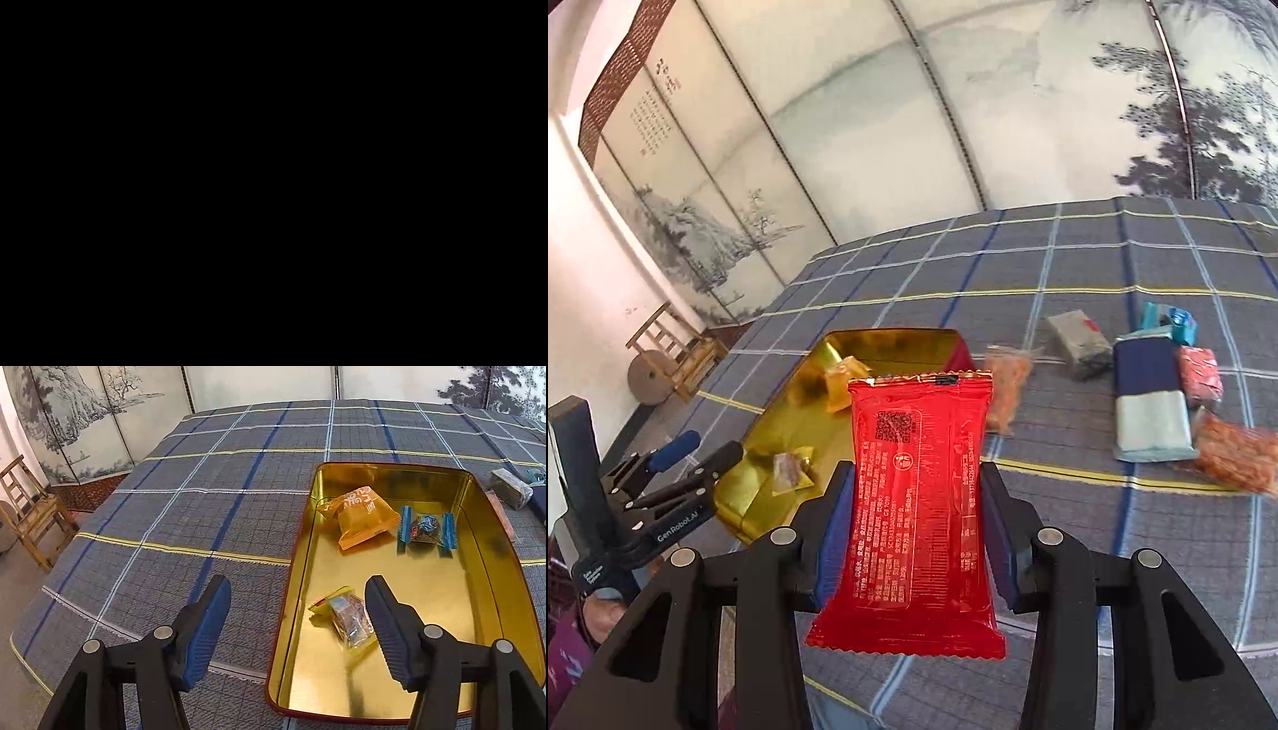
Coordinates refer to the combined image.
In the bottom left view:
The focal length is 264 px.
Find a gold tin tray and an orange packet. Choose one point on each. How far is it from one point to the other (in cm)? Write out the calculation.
Gold tin tray: at (509, 572), depth ≈ 15.9 cm
Orange packet: at (359, 516), depth ≈ 24.1 cm
Offset across the image ≈ 12.3 cm
Depth offset = 24.1 - 15.9 = 8.2 cm
Distance = √(offset across the image² + depth offset²) = √(12.3² + 8.2²) = 14.8 cm
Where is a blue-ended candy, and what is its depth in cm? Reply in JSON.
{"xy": [426, 530], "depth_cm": 22.6}
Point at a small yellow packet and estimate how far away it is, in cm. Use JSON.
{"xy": [347, 616], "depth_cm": 16.9}
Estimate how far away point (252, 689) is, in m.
0.155
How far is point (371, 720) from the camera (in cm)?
9.5
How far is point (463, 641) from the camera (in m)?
0.160
